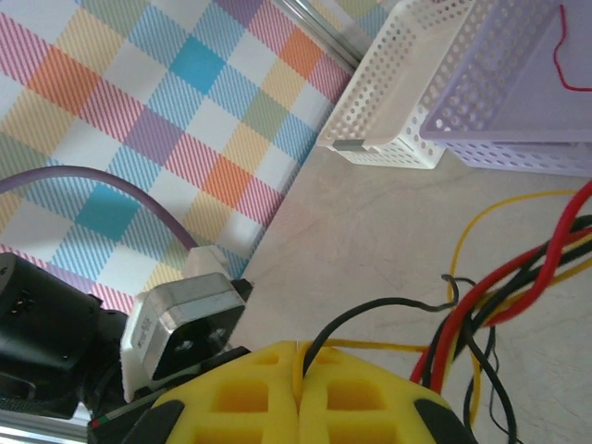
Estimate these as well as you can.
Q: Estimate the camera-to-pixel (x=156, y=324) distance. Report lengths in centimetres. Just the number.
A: 15.0
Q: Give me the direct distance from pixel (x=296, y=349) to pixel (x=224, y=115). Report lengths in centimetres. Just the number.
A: 75.8
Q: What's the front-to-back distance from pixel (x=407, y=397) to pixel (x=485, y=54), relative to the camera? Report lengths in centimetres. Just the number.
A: 34.0
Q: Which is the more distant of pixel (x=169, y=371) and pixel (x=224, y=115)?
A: pixel (x=224, y=115)
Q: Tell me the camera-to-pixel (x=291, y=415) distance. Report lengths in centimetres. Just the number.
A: 6.2
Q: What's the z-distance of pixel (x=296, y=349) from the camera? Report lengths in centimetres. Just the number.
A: 8.5
